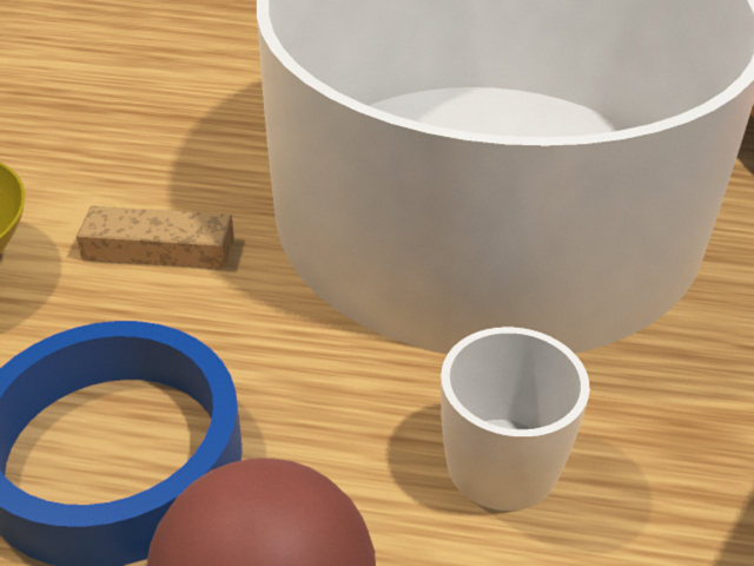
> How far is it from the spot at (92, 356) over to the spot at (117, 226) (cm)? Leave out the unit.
7.8
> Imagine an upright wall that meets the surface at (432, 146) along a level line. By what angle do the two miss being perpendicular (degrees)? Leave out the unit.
90
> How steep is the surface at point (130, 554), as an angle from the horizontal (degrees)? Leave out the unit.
90
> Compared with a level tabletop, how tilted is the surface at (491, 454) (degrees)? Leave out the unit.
86
